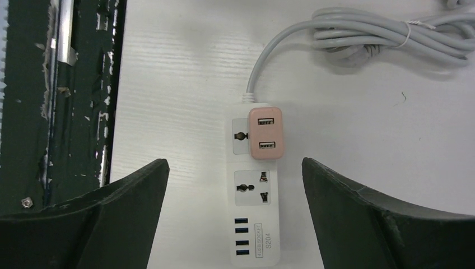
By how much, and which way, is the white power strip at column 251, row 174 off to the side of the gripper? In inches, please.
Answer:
Approximately 0.6 in right.
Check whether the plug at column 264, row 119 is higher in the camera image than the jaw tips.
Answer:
Yes.
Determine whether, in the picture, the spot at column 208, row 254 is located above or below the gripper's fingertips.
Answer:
In the picture, the spot at column 208, row 254 is below the gripper's fingertips.
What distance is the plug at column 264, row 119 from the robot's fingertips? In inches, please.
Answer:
About 2.0 in straight-line.
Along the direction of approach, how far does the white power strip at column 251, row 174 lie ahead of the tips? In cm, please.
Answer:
3.5 cm in the pointing direction.
